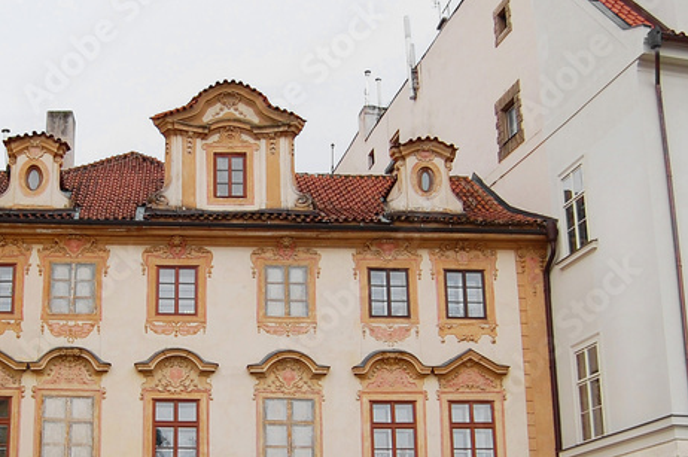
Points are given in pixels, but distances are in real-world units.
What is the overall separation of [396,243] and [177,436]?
645 cm

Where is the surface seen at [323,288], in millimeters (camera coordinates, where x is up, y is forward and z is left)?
(-1304, 24040, 448)

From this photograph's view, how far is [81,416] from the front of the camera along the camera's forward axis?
22.2 m

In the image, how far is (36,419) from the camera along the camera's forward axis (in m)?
22.0

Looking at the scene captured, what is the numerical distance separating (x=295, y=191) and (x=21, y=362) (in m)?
7.16

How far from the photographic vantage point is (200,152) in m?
24.5

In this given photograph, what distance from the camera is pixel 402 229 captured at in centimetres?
2435

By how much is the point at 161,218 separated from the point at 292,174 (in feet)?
10.5

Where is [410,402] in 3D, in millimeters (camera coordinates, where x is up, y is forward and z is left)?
(-3721, 23541, -1401)

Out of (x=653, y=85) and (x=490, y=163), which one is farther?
(x=490, y=163)

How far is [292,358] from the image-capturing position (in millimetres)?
23085

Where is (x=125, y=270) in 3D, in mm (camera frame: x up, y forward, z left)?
(-885, 23343, 4700)

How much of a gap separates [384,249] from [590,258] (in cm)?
427

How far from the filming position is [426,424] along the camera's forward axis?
923 inches

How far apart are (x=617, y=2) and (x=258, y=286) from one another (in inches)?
383

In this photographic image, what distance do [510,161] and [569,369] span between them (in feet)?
19.7

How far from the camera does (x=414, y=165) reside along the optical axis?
2548 centimetres

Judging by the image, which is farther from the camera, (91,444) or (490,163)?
(490,163)

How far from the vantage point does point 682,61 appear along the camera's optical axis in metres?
22.5

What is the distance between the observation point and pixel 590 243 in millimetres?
23339
